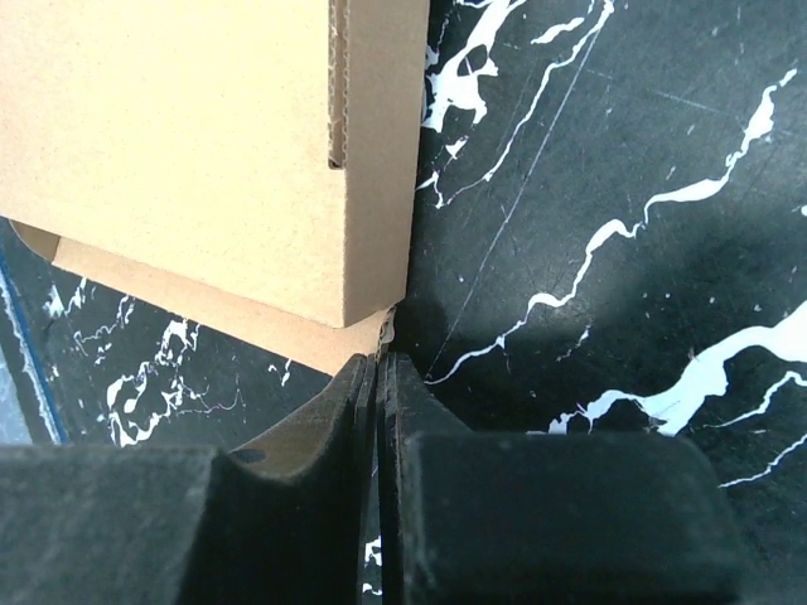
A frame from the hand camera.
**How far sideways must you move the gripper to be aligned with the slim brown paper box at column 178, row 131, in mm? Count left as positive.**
56

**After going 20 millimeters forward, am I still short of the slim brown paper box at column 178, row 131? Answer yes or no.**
Yes

